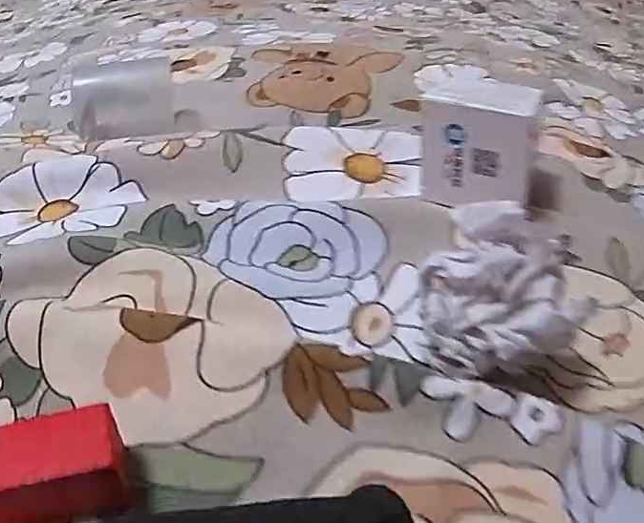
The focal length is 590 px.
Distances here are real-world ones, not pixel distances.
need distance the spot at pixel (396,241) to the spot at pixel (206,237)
Around 2.8 inches

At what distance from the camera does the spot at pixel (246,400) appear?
Around 6.0 inches

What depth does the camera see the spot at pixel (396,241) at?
Around 8.6 inches

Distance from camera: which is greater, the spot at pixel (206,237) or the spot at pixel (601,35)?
The spot at pixel (601,35)

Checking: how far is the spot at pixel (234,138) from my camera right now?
Around 11.1 inches

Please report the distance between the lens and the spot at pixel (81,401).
Around 5.9 inches

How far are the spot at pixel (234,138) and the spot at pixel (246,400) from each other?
Around 6.4 inches

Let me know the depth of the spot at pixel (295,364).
Around 6.4 inches

